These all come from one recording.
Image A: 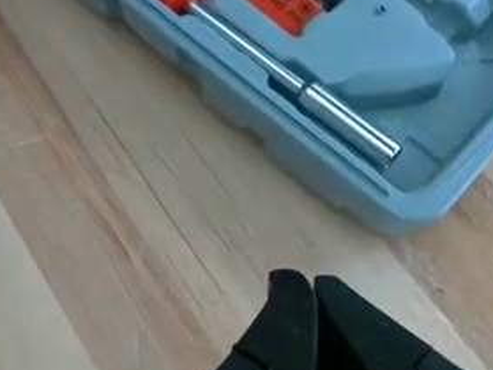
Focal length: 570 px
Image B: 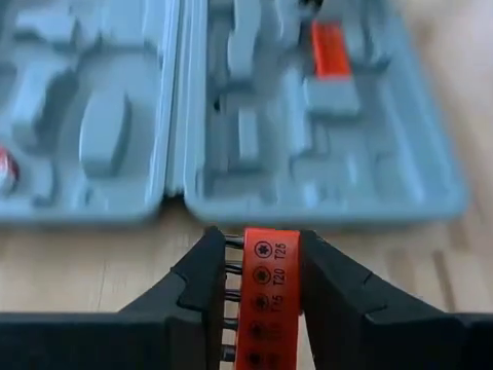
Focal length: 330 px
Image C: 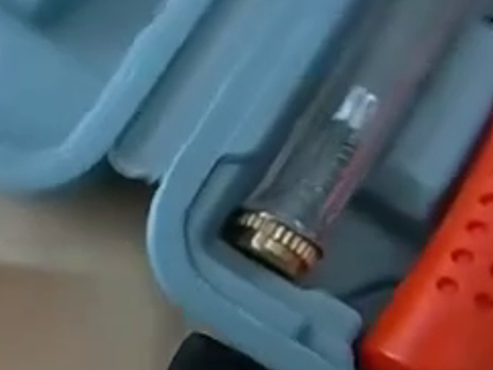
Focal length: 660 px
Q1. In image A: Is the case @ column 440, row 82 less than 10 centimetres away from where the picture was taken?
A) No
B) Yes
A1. A)

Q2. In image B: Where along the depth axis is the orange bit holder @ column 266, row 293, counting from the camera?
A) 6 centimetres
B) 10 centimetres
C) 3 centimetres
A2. B)

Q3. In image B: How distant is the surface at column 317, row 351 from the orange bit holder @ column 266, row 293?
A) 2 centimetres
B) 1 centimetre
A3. A)

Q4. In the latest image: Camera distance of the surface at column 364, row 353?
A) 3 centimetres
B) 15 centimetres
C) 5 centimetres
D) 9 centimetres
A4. D)

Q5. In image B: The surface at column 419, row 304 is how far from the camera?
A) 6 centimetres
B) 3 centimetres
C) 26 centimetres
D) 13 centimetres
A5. A)

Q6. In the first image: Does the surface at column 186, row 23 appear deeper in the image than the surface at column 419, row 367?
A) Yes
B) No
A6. A)

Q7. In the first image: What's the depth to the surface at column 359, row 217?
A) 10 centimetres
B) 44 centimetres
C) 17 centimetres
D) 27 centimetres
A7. C)

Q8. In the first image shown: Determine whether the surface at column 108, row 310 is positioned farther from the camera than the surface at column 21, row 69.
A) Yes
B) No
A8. B)

